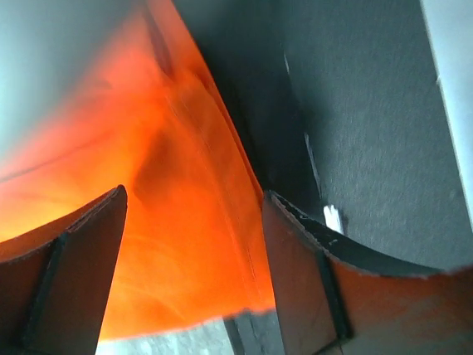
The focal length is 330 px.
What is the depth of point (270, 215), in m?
0.133
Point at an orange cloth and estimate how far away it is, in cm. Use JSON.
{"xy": [145, 126], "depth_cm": 16.3}
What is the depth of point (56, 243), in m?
0.084
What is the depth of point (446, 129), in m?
0.133
